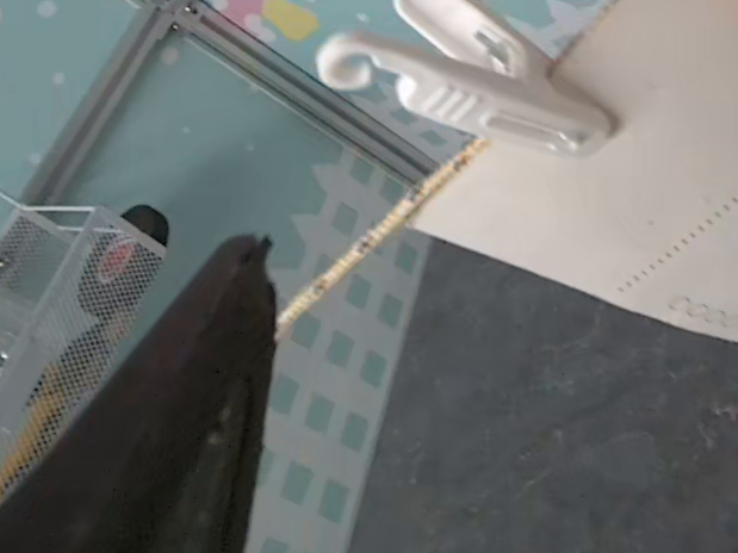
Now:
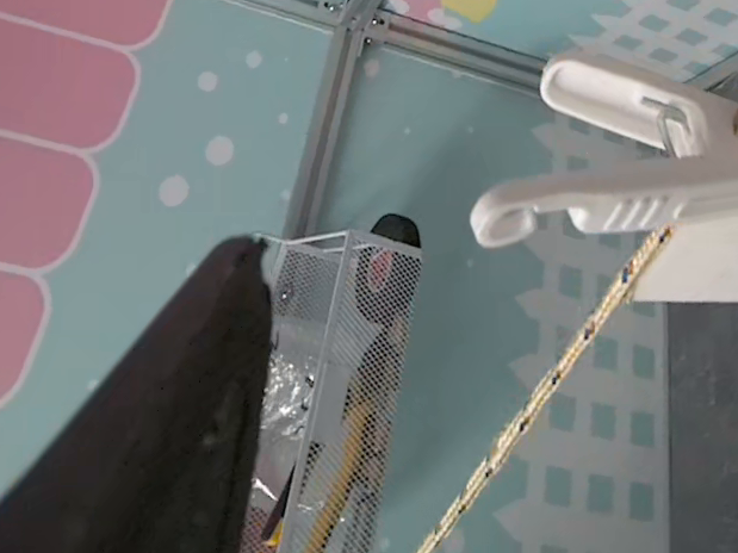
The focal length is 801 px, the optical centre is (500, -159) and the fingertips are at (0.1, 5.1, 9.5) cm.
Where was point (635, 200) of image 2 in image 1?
[456, 88]
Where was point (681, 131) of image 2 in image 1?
[502, 67]
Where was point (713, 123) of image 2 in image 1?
[531, 64]
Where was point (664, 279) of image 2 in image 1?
[447, 210]
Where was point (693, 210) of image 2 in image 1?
[498, 122]
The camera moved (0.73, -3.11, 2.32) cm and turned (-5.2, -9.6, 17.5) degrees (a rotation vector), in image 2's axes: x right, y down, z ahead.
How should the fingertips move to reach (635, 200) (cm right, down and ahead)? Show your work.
Same point in image 1: (456, 88)
Lens distortion: small
Without the rotation = (456, 88) rotated by (5.2, 9.6, -17.5) degrees = (653, -5)
Disparity in y = -5 − 200 = -205 px
Pixels from centre = -5 − (-159) = 154 px
Depth = (focal length × move down − pixels from centre × move ahead) ÷ disparity = (801 × (-3.11) − 154 × 2.32) ÷ (-205) = (-2491.11 − 357.28) ÷ (-205) = -2848.39 ÷ (-205) = 13.9 cm
Right of the camera ≈ 2.4 cm
Down from the camera ≈ 5.8 cm
Offset = (right, down, depth) − fingertips = (2.4, 5.8, 13.9) − (0.1, 5.1, 9.5) = (2.3, 0.7, 4.4) cm
Between the fingers? no
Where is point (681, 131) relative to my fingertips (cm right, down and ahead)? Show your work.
Same point in image 1: (502, 67)
Lens distortion: small
Without the rotation = (502, 67) rotated by (5.2, 9.6, -17.5) degrees = (692, -36)
Disparity in y = -36 − 131 = -167 px
Pixels from centre = -36 − (-159) = 123 px
Depth = (focal length × move down − pixels from centre × move ahead) ÷ disparity = (801 × (-3.11) − 123 × 2.32) ÷ (-167) = (-2491.11 − 285.36) ÷ (-167) = -2776.47 ÷ (-167) = 16.6 cm
Right of the camera ≈ 3.8 cm
Down from the camera ≈ 5.6 cm
Offset = (right, down, depth) − fingertips = (3.8, 5.6, 16.6) − (0.1, 5.1, 9.5) = (3.7, 0.5, 7.1) cm
Between the fingers? no
